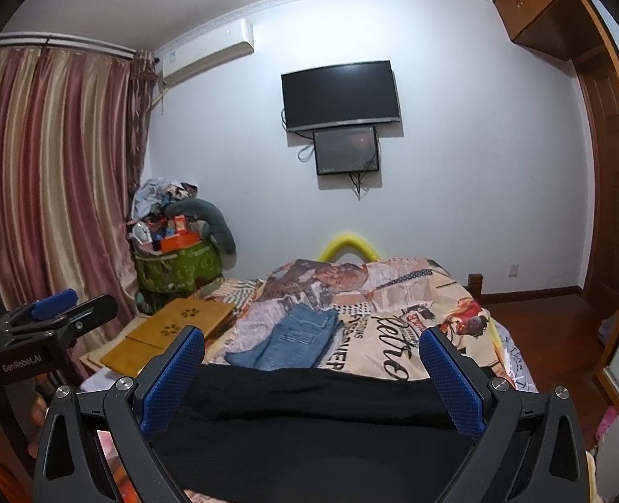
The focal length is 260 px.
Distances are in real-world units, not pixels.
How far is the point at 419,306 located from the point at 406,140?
116.0cm

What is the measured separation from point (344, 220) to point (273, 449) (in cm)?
151.1

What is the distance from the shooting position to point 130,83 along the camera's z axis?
1443mm

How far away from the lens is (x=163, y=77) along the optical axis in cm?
154.2

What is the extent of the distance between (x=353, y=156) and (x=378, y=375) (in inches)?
51.85

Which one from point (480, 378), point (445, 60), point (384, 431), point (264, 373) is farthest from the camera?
point (445, 60)

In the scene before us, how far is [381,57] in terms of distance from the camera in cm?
128.9

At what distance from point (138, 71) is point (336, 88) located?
1.74 m

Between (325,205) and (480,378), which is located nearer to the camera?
(480,378)

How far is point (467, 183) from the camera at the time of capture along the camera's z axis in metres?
1.40

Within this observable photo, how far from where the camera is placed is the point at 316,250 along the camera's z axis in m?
1.79

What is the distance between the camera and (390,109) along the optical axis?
1.34 metres

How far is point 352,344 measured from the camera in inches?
22.25

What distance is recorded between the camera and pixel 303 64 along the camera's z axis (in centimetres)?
142.3

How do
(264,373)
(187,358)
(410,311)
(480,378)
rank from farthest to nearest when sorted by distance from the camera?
(410,311), (264,373), (187,358), (480,378)

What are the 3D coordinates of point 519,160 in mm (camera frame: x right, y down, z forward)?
(1434, -640, 1241)

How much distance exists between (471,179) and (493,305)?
94.9cm

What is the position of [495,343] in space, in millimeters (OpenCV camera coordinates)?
(455, 220, 476)

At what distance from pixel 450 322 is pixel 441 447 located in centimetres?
38.4

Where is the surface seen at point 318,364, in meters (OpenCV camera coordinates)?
(0.020, 0.267, 0.568)

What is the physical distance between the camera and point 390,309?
2.500ft

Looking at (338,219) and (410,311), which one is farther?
(338,219)

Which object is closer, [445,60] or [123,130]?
[445,60]
